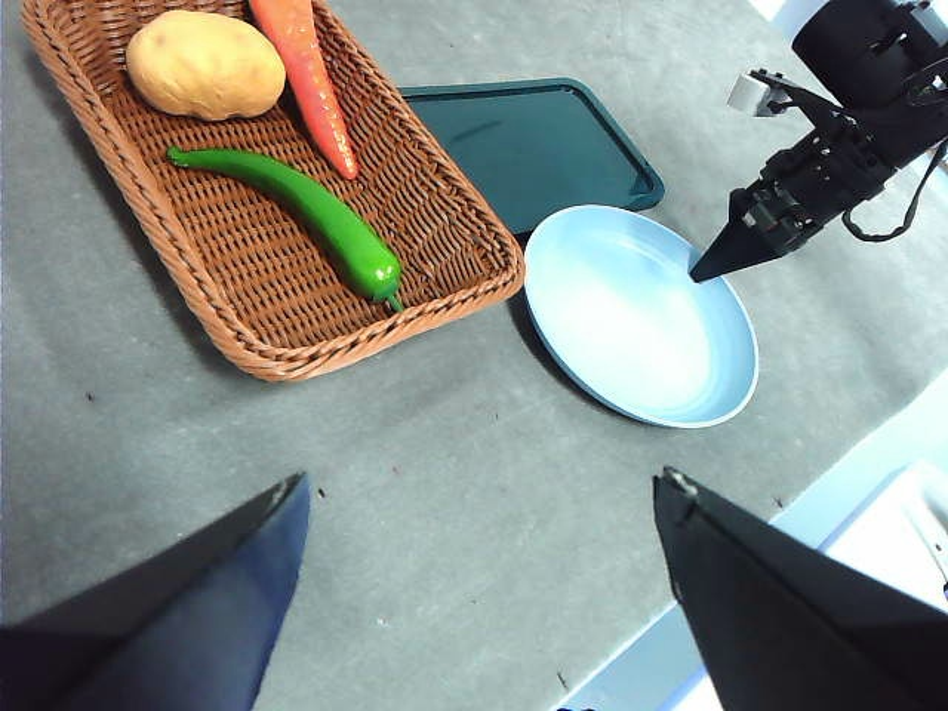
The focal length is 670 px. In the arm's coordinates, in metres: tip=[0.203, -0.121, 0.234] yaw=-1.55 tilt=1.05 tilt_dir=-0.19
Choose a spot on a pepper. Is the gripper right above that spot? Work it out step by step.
Pepper: at (304, 211)
Where the gripper would land: (314, 708)
Error right in the picture ~ -0.053 m
Error up in the picture ~ 0.260 m
Picture right, in the arm's axes = (cos(yaw), sin(yaw)) = (cos(-1.55), sin(-1.55)) = (0.021, -1.000)
Picture up, in the arm's axes = (-sin(yaw), cos(yaw)) = (1.000, 0.021)
Move = error right * picture right + error up * picture up = -0.053 * (0.021, -1.000) + 0.260 * (1.000, 0.021) = (0.259, 0.058) m
New position = tip + move = (0.203, -0.121) + (0.259, 0.058) = (0.462, -0.063) m
Distance to move = sqrt(0.259**2 + 0.058**2) = 0.265 m
Lined up (within 0.02 m)? 0.265 >= 0.02, so no
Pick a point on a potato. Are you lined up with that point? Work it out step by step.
Potato: at (205, 64)
Where the gripper would land: (314, 708)
Error right in the picture ~ -0.126 m
Error up in the picture ~ 0.327 m
Picture right, in the arm's axes = (cos(yaw), sin(yaw)) = (cos(-1.55), sin(-1.55)) = (0.021, -1.000)
Picture up, in the arm's axes = (-sin(yaw), cos(yaw)) = (1.000, 0.021)
Move = error right * picture right + error up * picture up = -0.126 * (0.021, -1.000) + 0.327 * (1.000, 0.021) = (0.324, 0.133) m
New position = tip + move = (0.203, -0.121) + (0.324, 0.133) = (0.527, 0.012) m
Distance to move = sqrt(0.324**2 + 0.133**2) = 0.350 m
Lined up (within 0.02 m)? 0.350 >= 0.02, so no
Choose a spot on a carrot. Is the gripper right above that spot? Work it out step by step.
Carrot: at (308, 76)
Where the gripper would land: (314, 708)
Error right in the picture ~ -0.068 m
Error up in the picture ~ 0.362 m
Picture right, in the arm's axes = (cos(yaw), sin(yaw)) = (cos(-1.55), sin(-1.55)) = (0.021, -1.000)
Picture up, in the arm's axes = (-sin(yaw), cos(yaw)) = (1.000, 0.021)
Move = error right * picture right + error up * picture up = -0.068 * (0.021, -1.000) + 0.362 * (1.000, 0.021) = (0.361, 0.076) m
New position = tip + move = (0.203, -0.121) + (0.361, 0.076) = (0.564, -0.045) m
Distance to move = sqrt(0.361**2 + 0.076**2) = 0.369 m
Lined up (within 0.02 m)? 0.369 >= 0.02, so no
